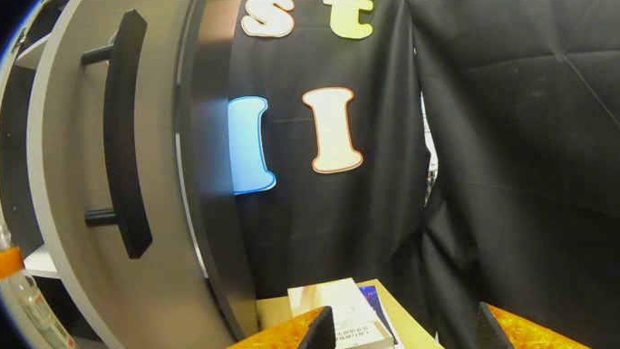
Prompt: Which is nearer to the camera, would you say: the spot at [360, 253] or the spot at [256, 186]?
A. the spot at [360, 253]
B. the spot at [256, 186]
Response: B

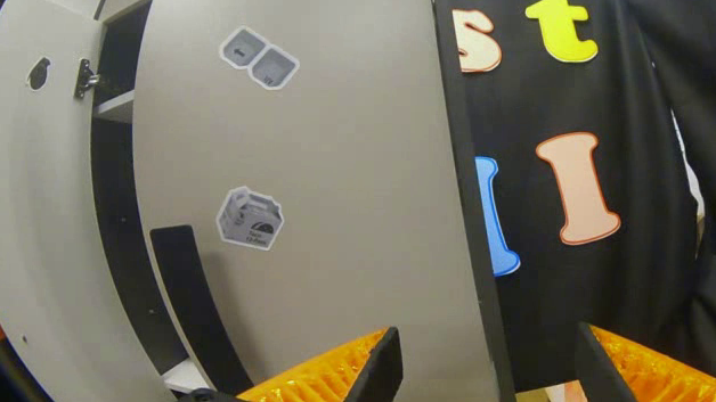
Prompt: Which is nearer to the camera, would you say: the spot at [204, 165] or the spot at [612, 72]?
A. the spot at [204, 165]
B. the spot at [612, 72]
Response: A

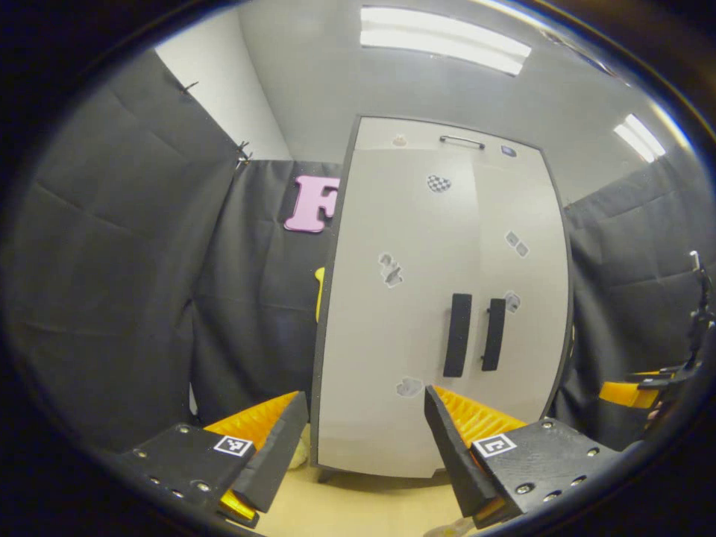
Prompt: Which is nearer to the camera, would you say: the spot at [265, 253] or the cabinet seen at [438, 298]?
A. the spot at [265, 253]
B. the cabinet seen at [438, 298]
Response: B

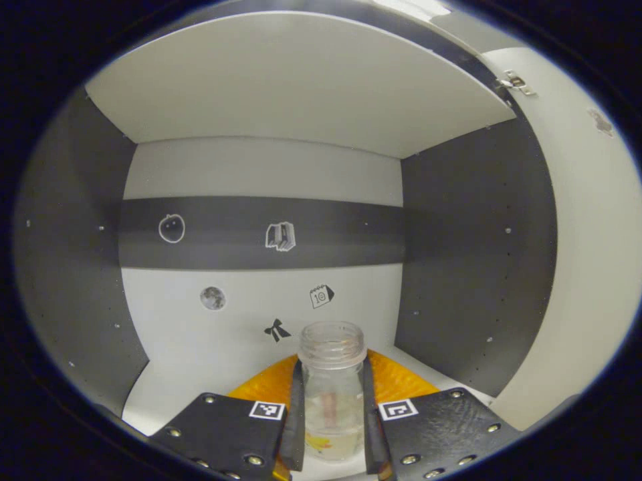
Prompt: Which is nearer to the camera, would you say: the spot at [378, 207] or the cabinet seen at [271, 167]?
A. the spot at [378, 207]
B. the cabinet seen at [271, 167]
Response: B

